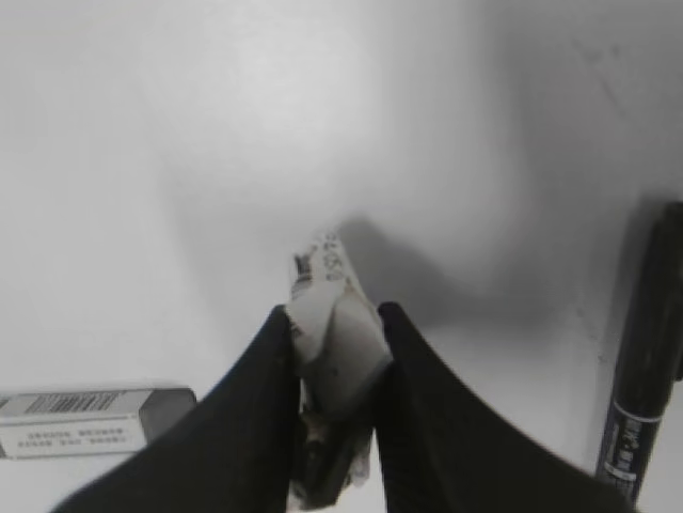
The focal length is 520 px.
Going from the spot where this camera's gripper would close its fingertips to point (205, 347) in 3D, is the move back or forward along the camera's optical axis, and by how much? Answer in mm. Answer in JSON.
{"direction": "forward", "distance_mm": 20}

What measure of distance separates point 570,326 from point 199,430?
92 mm

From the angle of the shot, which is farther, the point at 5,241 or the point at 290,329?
the point at 5,241

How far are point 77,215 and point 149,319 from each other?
0.032m

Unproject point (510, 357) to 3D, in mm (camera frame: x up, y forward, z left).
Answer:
(-30, 132, -42)

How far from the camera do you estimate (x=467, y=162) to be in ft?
0.377

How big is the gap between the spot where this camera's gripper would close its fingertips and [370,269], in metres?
0.020

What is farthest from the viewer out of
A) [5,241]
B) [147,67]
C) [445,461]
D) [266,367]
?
[5,241]

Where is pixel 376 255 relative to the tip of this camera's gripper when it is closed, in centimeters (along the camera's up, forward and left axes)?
(2.1, 0.4, -0.9)

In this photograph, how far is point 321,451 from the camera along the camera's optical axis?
0.102m

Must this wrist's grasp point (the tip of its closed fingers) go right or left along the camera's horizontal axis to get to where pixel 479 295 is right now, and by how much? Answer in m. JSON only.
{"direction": "right", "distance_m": 0.034}

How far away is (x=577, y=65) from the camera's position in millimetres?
105

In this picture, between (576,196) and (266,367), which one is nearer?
(266,367)

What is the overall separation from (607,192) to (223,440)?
3.65 inches

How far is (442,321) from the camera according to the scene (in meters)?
0.130

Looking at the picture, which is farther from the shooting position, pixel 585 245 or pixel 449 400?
pixel 585 245

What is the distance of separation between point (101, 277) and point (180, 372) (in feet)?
0.109

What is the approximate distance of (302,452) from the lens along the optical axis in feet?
0.338

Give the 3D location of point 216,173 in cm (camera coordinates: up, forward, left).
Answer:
(1.5, 12.2, 3.0)

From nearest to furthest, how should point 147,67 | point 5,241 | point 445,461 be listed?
1. point 445,461
2. point 147,67
3. point 5,241

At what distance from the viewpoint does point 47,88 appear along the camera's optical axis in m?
0.119

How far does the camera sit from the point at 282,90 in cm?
11.3

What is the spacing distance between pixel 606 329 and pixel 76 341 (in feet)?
0.451

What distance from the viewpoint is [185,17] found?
110 millimetres

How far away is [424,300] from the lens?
129 millimetres

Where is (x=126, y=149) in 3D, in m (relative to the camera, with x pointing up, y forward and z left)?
(0.020, 0.122, 0.050)

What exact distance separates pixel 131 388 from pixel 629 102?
0.143m
